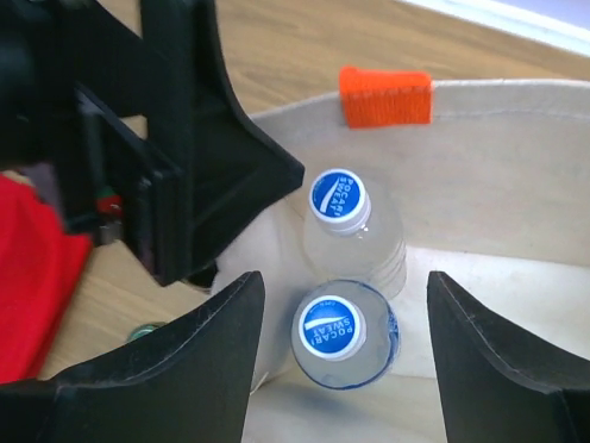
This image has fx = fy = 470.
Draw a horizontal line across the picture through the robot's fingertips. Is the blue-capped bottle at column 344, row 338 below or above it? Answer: Below
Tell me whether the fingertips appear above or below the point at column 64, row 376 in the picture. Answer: Above
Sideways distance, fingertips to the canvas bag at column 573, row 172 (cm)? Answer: Right by 12 cm
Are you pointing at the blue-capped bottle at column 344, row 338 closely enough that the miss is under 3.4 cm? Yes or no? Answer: No
